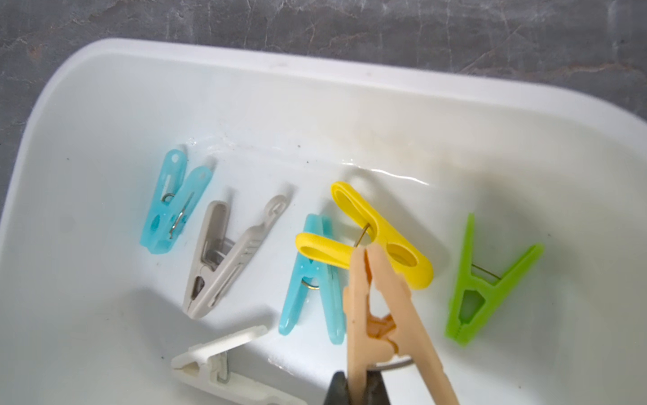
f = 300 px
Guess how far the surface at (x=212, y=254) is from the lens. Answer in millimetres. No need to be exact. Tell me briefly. Close to 168 mm.
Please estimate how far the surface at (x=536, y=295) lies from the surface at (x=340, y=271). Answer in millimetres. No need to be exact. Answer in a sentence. It comes to 80 mm.
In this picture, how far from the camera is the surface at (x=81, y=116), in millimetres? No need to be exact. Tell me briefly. Depth: 154 mm.
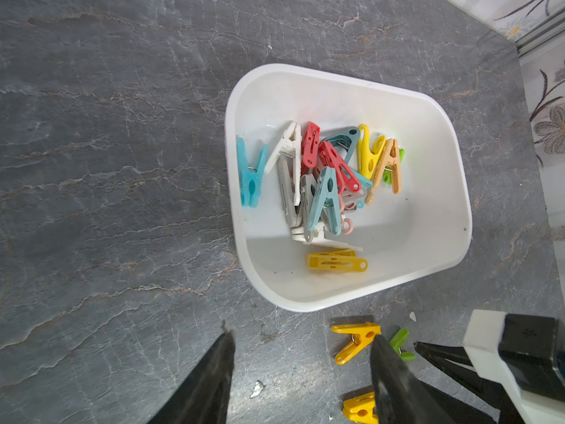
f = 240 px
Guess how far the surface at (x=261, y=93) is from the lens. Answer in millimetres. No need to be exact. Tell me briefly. Close to 184 mm.
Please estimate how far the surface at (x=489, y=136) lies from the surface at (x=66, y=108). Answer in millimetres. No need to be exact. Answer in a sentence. It comes to 565 mm.
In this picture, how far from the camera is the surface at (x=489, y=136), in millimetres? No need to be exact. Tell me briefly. Depth: 392 mm.
